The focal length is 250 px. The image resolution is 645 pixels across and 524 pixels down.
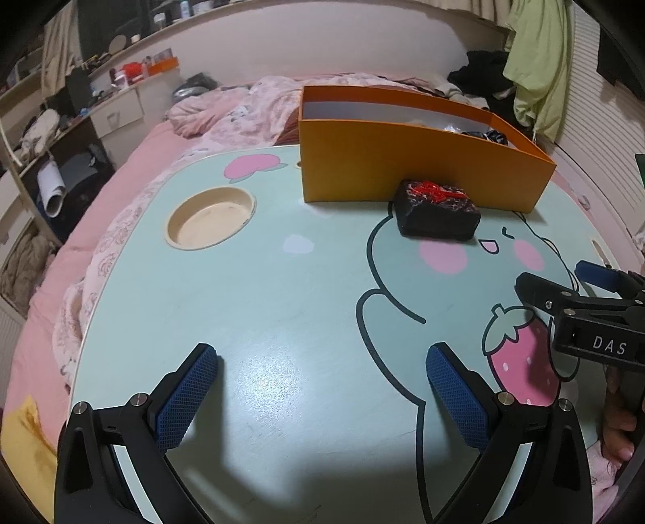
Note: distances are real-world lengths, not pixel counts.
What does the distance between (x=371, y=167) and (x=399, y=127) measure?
35 millimetres

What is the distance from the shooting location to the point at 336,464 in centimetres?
8.0

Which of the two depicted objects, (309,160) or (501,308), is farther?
(309,160)

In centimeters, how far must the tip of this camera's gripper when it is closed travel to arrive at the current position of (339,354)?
2.1

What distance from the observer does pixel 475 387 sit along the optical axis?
2.69 inches

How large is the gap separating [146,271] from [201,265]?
4.7cm

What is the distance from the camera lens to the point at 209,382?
0.311 ft

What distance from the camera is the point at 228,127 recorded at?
540 mm

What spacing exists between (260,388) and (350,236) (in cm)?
10.6

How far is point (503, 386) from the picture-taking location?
9.4 centimetres

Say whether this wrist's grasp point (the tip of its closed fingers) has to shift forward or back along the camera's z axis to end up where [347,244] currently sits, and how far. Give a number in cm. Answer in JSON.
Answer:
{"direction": "forward", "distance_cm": 2.5}

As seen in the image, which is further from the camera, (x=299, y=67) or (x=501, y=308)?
(x=299, y=67)

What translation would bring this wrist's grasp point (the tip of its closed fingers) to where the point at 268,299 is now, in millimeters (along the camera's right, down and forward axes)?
(-29, -21, 0)

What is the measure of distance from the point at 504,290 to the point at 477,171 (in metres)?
0.091

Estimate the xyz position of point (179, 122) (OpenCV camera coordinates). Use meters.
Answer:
(-0.567, -0.599, 0.726)

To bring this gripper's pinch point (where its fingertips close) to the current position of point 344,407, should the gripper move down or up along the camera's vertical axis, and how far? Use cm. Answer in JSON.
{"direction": "down", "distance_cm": 2.3}

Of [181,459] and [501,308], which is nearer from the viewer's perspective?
[181,459]

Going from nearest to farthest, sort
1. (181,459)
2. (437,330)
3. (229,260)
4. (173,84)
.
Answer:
(181,459), (437,330), (229,260), (173,84)

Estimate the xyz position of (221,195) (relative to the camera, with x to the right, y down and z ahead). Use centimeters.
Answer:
(-8.9, -6.9, 20.0)

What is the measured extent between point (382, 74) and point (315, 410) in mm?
1455

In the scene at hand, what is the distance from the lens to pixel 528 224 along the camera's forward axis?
0.176m

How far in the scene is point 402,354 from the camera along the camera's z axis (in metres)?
0.111

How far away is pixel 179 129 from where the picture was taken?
0.739 m

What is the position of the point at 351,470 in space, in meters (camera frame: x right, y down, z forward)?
(0.012, 0.080, 0.078)

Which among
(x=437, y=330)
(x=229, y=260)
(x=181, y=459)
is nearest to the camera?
(x=181, y=459)

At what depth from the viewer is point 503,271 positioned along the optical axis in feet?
0.465

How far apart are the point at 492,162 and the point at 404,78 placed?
130.7cm
